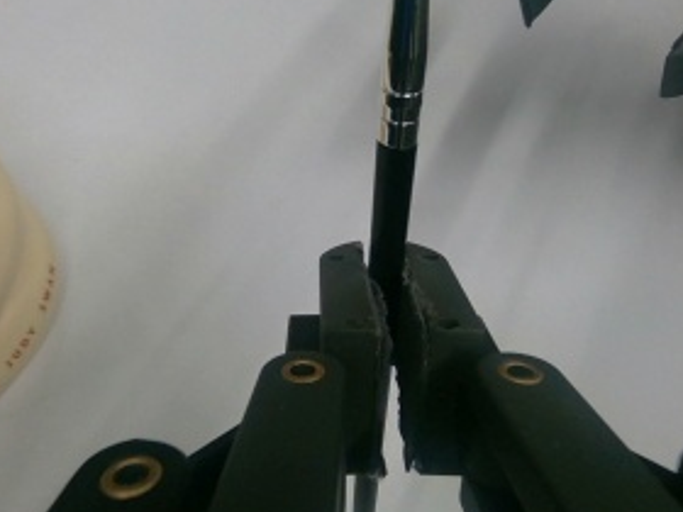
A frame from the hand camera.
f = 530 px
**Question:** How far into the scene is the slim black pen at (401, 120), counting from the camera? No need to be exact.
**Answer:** 9 cm.

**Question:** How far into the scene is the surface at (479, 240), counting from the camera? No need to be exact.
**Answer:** 24 cm.

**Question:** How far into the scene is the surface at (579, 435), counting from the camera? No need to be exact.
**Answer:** 6 cm.

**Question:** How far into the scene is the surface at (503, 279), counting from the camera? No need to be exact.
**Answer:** 23 cm.

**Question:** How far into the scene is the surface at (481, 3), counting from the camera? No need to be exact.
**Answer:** 32 cm.

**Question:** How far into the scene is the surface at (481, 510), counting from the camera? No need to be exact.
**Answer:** 7 cm.

